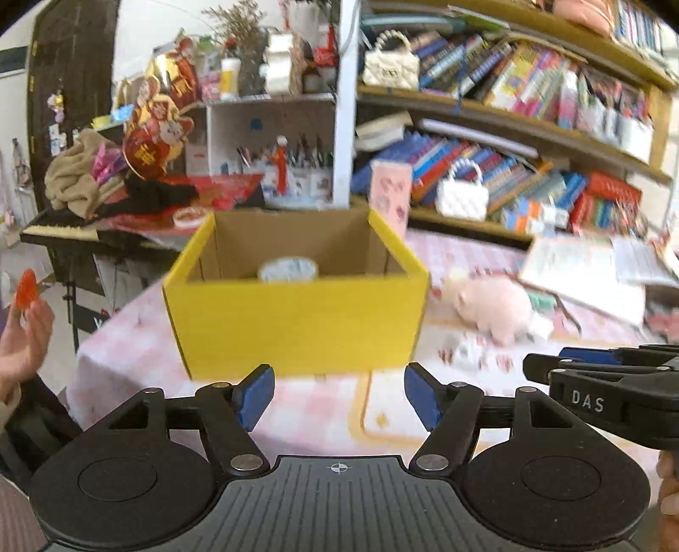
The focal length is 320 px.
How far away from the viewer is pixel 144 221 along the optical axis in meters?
0.584

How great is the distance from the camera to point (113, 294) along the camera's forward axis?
1.189 metres

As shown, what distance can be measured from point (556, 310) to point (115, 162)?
1.308 m

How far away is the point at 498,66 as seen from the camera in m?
0.563

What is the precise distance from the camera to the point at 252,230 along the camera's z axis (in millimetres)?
443

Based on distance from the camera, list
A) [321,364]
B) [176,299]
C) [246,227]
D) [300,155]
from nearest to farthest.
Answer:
[176,299], [321,364], [246,227], [300,155]

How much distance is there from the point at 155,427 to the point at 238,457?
0.086ft

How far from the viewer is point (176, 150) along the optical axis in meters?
0.790

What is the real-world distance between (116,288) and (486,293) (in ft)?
4.718

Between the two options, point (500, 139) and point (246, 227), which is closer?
point (246, 227)

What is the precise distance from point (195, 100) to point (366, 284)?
857mm

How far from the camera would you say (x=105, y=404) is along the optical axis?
0.348m

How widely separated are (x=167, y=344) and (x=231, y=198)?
459 mm

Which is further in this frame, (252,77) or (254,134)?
(254,134)

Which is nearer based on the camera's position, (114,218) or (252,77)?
(114,218)

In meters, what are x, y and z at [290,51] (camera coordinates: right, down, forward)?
(-0.110, -0.529, 0.540)

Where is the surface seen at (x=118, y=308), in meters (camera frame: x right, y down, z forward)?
(-1.025, 0.068, 1.200)

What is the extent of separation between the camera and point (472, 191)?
69.0 centimetres

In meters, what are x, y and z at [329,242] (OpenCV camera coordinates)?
(-0.017, -0.077, 0.473)

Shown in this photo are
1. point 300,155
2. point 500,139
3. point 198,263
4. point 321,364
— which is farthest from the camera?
point 300,155

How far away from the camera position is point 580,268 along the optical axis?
1.703 ft

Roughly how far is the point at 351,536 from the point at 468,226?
771 mm

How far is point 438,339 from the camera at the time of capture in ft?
1.292
